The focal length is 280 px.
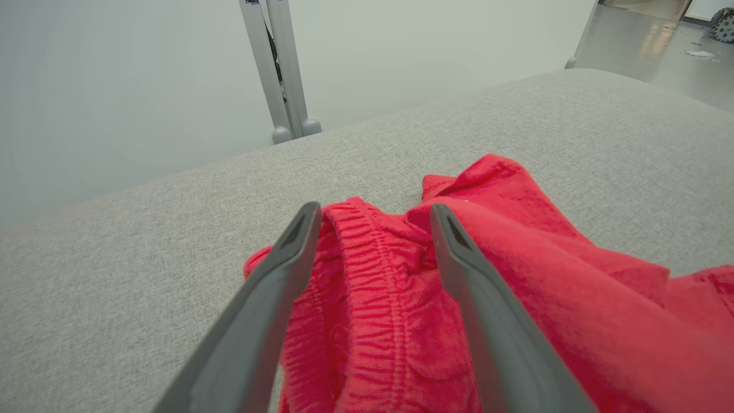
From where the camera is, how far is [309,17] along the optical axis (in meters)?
0.50

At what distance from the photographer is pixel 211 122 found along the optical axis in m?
0.53

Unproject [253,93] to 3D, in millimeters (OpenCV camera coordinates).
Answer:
(-214, -198, 529)

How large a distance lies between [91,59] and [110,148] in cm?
14.8

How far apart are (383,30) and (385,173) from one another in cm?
46.0

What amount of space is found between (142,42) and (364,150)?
40.8cm

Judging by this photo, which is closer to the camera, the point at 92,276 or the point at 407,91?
the point at 92,276

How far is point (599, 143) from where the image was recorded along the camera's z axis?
0.28m

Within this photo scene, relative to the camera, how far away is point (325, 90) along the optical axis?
59.4cm

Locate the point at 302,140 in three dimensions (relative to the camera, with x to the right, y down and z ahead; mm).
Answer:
(-74, -67, 330)

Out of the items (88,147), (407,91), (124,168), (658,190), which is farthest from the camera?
(407,91)

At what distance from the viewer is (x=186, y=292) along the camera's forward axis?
170 mm

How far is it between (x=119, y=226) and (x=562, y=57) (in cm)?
118.8

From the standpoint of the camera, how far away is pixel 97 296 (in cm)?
17.0

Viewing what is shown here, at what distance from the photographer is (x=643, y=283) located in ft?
0.43

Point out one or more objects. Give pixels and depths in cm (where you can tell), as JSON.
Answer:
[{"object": "grey metal post", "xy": [292, 75], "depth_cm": 54.9}, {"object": "bunched elastic waistband", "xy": [373, 269]}]

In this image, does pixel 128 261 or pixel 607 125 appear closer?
pixel 128 261

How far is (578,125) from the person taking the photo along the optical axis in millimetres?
314
